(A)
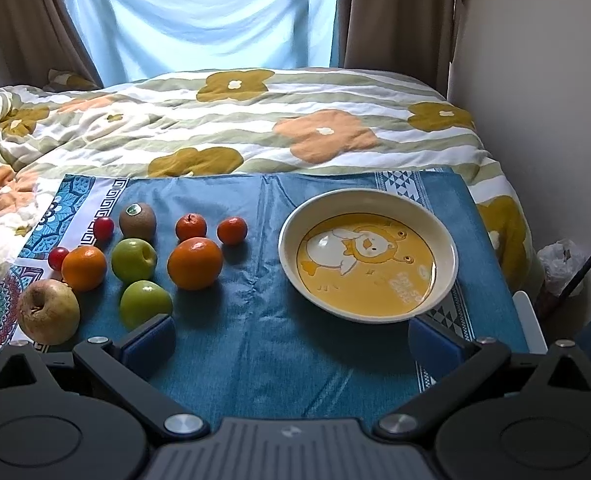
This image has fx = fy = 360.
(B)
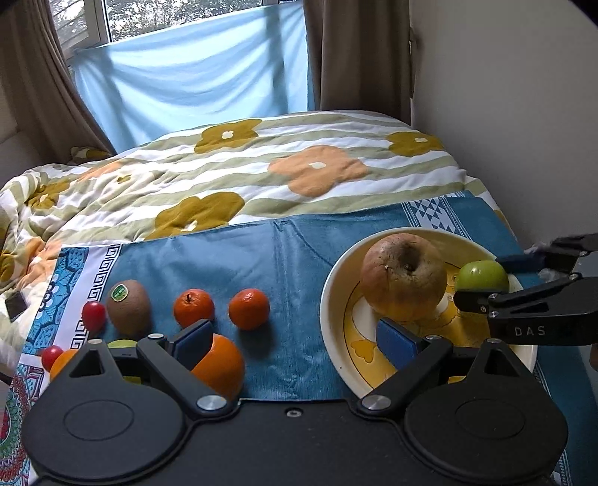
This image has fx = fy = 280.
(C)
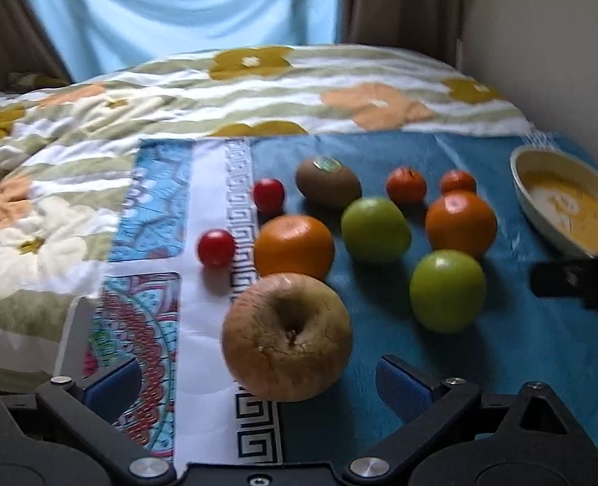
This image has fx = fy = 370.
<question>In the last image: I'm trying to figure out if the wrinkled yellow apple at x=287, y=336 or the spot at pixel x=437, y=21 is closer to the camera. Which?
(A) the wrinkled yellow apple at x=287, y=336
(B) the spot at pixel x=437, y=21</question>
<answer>A</answer>
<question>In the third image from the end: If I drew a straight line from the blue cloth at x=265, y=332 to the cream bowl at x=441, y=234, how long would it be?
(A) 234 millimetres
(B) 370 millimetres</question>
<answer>A</answer>
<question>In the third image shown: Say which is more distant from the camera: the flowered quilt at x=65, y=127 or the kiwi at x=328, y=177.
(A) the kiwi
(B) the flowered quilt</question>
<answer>B</answer>
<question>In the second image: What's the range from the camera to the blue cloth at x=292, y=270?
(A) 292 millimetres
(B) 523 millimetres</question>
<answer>A</answer>
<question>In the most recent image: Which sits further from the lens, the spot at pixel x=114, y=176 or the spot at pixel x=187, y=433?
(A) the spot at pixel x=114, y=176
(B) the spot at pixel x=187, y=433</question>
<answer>A</answer>
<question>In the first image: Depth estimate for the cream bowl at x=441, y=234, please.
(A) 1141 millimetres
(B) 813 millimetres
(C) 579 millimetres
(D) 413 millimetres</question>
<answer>D</answer>
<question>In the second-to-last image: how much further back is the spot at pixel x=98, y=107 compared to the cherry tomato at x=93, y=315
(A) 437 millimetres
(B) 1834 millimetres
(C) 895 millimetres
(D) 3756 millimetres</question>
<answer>C</answer>
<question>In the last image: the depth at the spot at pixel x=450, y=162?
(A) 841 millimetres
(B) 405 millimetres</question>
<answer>B</answer>
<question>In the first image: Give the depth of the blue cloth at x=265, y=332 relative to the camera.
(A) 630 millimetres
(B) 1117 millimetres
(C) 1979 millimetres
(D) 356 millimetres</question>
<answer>D</answer>
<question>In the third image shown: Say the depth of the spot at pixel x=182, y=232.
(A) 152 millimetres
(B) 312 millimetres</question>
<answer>B</answer>
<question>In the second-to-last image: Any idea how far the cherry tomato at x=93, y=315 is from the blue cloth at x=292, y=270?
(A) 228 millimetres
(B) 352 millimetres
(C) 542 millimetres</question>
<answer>A</answer>
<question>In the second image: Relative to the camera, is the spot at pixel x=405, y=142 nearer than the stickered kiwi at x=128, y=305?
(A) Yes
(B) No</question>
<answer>B</answer>
